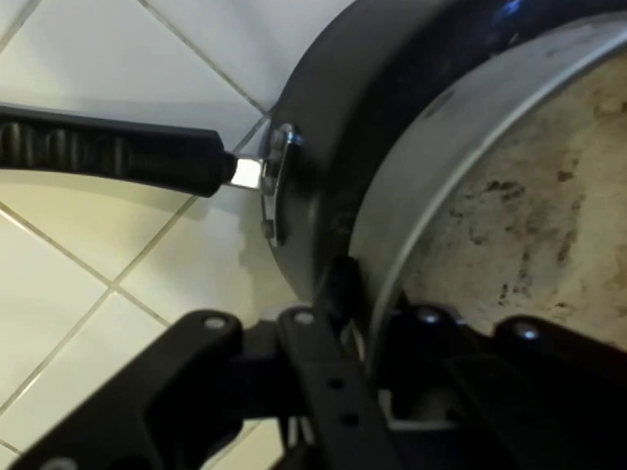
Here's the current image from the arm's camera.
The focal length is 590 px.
the point at [465, 103] camera depth (mm) ... 154
camera depth of the point at [405, 198] (mm) ... 148
the point at [113, 10] distance to camera (mm) ... 237
viewer distance to the point at [415, 409] (mm) ... 134
the point at [623, 253] distance to camera (mm) ... 210
d(the point at [41, 149], the point at [405, 198]) (mm) ... 155
straight-line distance the point at [623, 253] to the point at [465, 103] (mm) ... 93
the point at [388, 254] depth (mm) ... 143
